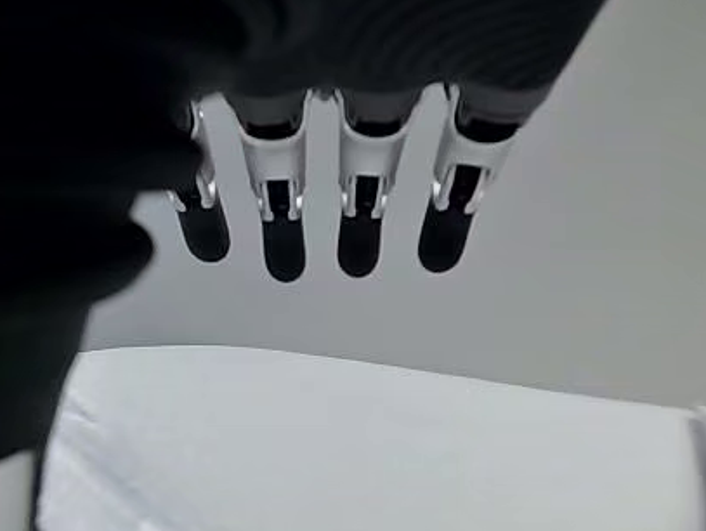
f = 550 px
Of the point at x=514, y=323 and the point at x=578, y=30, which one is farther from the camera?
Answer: the point at x=514, y=323
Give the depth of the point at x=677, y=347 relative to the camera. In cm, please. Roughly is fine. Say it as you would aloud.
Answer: seventy-seven centimetres
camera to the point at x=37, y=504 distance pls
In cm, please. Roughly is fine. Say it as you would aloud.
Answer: six centimetres
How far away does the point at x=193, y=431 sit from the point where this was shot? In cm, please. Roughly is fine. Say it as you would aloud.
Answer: fifty-six centimetres
